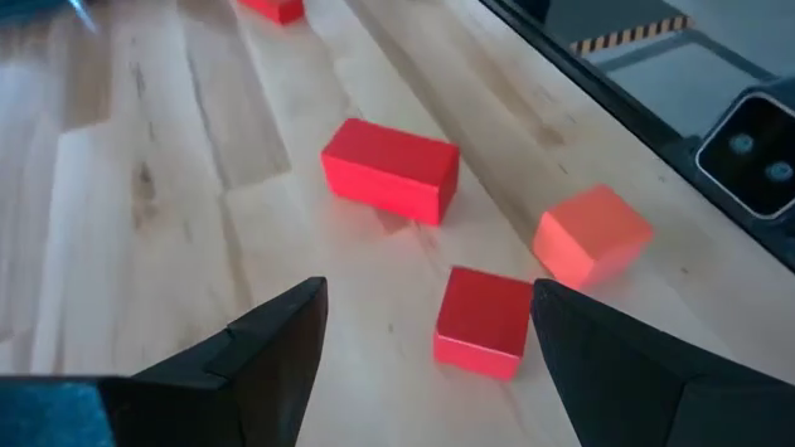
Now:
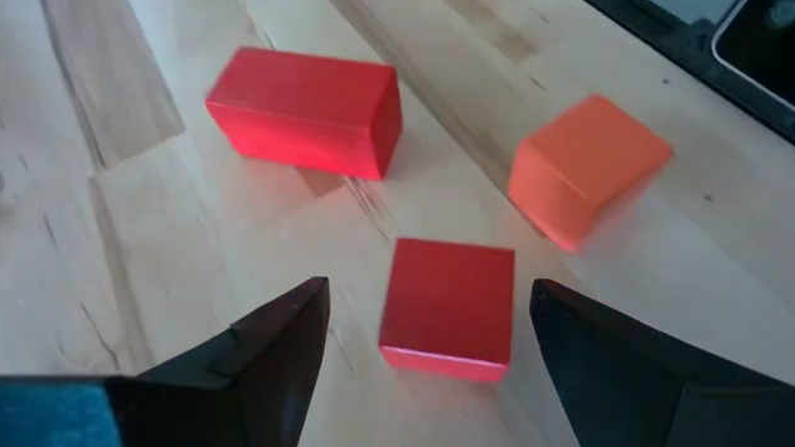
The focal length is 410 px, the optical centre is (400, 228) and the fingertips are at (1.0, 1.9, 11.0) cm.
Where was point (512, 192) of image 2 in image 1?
[534, 246]
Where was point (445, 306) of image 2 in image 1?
[483, 314]
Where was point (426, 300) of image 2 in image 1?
[470, 308]
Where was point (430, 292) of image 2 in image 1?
[473, 304]
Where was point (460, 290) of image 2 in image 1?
[494, 304]
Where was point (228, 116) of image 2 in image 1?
[334, 165]
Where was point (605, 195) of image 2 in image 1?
[601, 256]
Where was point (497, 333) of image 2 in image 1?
[515, 335]
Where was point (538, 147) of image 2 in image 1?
[557, 217]
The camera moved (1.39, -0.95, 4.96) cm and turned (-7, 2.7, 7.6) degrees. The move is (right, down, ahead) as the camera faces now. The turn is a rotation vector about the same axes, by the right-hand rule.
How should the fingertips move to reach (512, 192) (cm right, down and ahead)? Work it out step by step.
In image 1: (534, 246)
Lens distortion: small, but the point shifts too little to triangulate reliably
Depth ≈ 13.6 cm
Right of the camera = (x − centre x) × depth ÷ focal length = (512 − 400) × 13.6 ÷ 410 = 3.7 cm
Down from the camera = (y − centre y) × depth ÷ focal length = (192 − 228) × 13.6 ÷ 410 = -1.2 cm
Offset = (right, down, depth) − fingertips = (3.7, -1.2, 13.6) − (1.0, 1.9, 11.0) = (2.7, -3.1, 2.6) cm
Is that point where the fingertips would close? no
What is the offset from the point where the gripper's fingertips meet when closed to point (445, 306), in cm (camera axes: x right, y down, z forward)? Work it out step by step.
In image 1: (483, 314)
Lens distortion: small
With the camera's turn undone = (483, 314) rotated by (7, -2.7, -7.6) degrees = (469, 252)
Shift in y = 252 − 306 = -54 px
Pixels from centre = 252 − 228 = 24 px
Depth = (focal length × move down − pixels from centre × move ahead) ÷ shift = (410 × (-0.95) − 24 × 4.96) ÷ (-54) = (-389.5 − 119.04) ÷ (-54) = -508.54 ÷ (-54) = 9.4 cm
Right of the camera = (x − centre x) × depth ÷ focal length = (445 − 400) × 9.4 ÷ 410 = 1.0 cm
Down from the camera = (y − centre y) × depth ÷ focal length = (306 − 228) × 9.4 ÷ 410 = 1.8 cm
Offset = (right, down, depth) − fingertips = (1.0, 1.8, 9.4) − (1.0, 1.9, 11.0) = (0.0, -0.1, -1.6) cm
Is that point where the fingertips would close? yes
